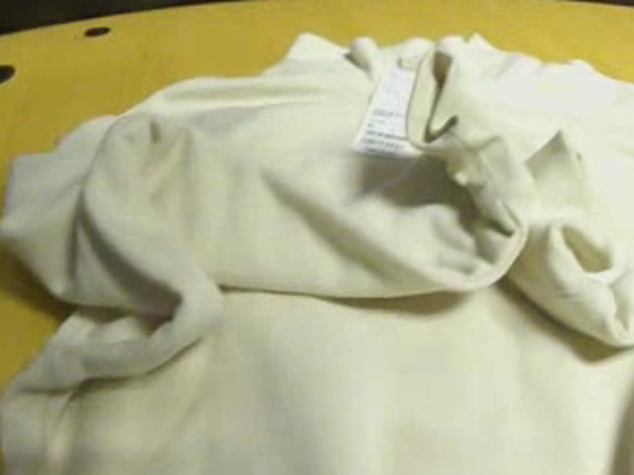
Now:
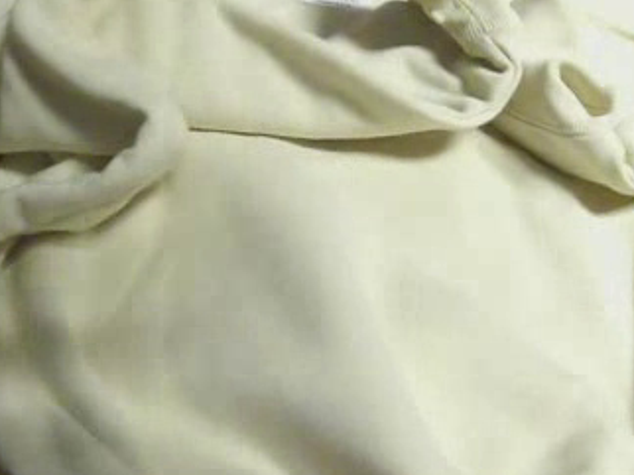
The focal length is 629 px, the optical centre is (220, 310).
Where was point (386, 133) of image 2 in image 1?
[404, 293]
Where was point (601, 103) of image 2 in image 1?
[599, 261]
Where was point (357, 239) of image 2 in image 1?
[365, 393]
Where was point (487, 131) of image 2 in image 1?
[495, 287]
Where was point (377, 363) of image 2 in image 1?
out of view
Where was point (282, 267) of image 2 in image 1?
[295, 421]
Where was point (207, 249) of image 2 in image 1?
[238, 401]
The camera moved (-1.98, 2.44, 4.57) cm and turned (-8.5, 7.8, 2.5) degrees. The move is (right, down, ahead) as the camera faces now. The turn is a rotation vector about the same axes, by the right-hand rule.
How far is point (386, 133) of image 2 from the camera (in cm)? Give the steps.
Match in image 1: (404, 293)
Lens distortion: too large to triangulate
Depth by eye ≈ 20.1 cm
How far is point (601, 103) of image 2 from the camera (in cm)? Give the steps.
Match in image 1: (599, 261)
Lens distortion: too large to triangulate
Depth by eye ≈ 19.5 cm
